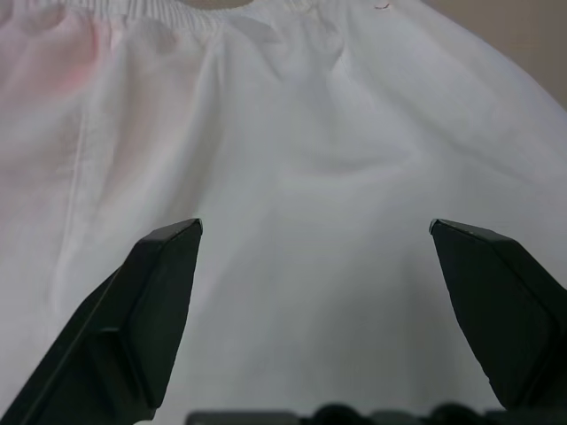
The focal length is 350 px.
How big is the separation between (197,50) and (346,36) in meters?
0.104

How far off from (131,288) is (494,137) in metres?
0.174

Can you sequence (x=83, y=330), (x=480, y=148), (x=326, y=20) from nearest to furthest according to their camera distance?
1. (x=83, y=330)
2. (x=480, y=148)
3. (x=326, y=20)

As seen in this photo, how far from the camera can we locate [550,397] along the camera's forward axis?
6.2cm

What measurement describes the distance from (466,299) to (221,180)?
0.423 ft

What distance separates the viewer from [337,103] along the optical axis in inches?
7.88

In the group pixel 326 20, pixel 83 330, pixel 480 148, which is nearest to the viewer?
pixel 83 330

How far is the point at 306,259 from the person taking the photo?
0.147 metres

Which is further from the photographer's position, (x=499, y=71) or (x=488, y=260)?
(x=499, y=71)

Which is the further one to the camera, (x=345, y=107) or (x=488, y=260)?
(x=345, y=107)

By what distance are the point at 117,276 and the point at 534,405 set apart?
0.081 m

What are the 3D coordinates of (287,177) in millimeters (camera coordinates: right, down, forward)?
(2, -19, 176)

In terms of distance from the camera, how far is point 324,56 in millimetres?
221

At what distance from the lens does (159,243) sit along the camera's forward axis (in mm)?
75

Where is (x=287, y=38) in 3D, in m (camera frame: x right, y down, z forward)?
(0.002, -0.119, 0.234)

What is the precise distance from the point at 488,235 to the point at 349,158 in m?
0.103

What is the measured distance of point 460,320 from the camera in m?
0.089

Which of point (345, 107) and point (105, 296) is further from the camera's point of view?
point (345, 107)

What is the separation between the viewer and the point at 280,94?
8.14 inches

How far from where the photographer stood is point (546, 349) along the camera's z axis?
0.201 ft

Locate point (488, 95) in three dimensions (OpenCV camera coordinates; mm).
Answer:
(106, -62, 178)

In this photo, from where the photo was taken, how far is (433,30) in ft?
0.673

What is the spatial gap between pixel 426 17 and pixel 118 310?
0.235 metres
